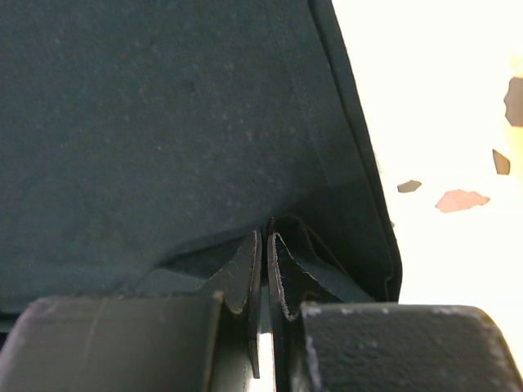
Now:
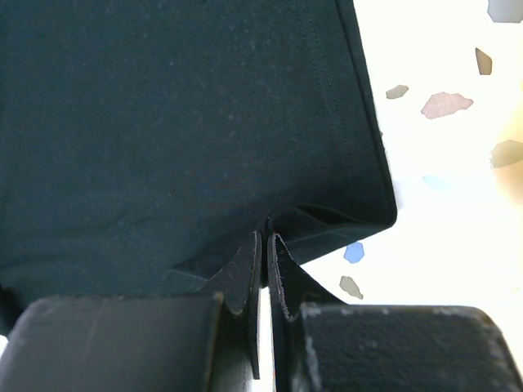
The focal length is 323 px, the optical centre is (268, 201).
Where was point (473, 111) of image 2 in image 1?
[490, 207]
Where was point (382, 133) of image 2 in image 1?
[393, 224]
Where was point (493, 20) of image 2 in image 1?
[512, 124]
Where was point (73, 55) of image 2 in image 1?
[47, 133]
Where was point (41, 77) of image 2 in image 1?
[12, 152]
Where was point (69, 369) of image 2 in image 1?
on the gripper
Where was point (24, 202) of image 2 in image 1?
[7, 270]
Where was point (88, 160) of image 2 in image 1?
[75, 235]
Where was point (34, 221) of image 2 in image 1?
[21, 288]
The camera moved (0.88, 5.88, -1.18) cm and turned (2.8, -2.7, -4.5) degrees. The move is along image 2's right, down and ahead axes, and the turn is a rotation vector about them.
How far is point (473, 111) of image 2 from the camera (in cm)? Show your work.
Same point in image 1: (490, 207)
Lens distortion: small
Without the rotation = (490, 207) rotated by (-2.8, 2.7, 4.5) degrees = (512, 242)
Shift in y = 242 - 111 = 131 px
Pixels from centre = 242 - 201 = 41 px
Depth = (focal length * move down - pixels from centre * move ahead) / shift = (323 * 5.88 - 41 * (-1.18)) / 131 = (1899.24 - (-48.38)) / 131 = 1947.62 / 131 = 14.9 cm
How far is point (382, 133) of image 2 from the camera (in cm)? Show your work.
Same point in image 1: (393, 224)
Lens distortion: small
Without the rotation = (393, 224) rotated by (-2.8, 2.7, 4.5) degrees = (409, 251)
Shift in y = 251 - 133 = 118 px
Pixels from centre = 251 - 201 = 50 px
Depth = (focal length * move down - pixels from centre * move ahead) / shift = (323 * 5.88 - 50 * (-1.18)) / 118 = (1899.24 - (-59)) / 118 = 1958.24 / 118 = 16.6 cm
